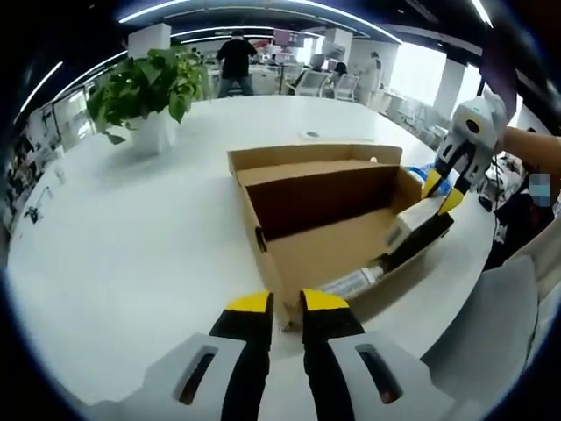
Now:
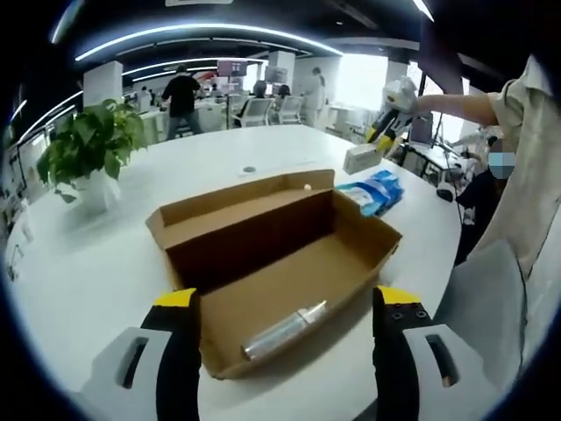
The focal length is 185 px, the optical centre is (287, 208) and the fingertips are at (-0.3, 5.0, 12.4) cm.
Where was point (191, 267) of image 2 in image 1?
[266, 210]
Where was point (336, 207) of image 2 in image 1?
[398, 183]
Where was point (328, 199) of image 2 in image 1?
[392, 174]
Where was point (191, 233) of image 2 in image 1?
[269, 177]
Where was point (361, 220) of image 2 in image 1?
[420, 199]
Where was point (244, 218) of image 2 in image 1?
[320, 172]
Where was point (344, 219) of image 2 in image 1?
[402, 196]
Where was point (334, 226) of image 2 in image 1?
[392, 202]
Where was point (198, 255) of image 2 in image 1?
[275, 199]
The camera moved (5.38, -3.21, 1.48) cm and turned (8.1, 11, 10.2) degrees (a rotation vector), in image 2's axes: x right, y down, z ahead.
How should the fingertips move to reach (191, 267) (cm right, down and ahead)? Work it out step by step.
Same point in image 1: (266, 210)
Lens distortion: too large to triangulate
Depth by eye ≈ 21.3 cm
Right of the camera ≈ -12.7 cm
Down from the camera ≈ 7.7 cm
From the fingertips = (right, down, depth) - fingertips = (-12.7, 7.7, 21.3) - (-0.3, 5.0, 12.4) = (-12.4, 2.7, 8.9) cm
Between the fingers? no
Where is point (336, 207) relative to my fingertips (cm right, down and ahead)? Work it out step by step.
Same point in image 1: (398, 183)
Lens distortion: too large to triangulate
Depth by eye ≈ 33.3 cm
Right of the camera ≈ 9.0 cm
Down from the camera ≈ -0.3 cm
From the fingertips = (right, down, depth) - fingertips = (9.0, -0.3, 33.3) - (-0.3, 5.0, 12.4) = (9.3, -5.3, 20.9) cm
Between the fingers? no
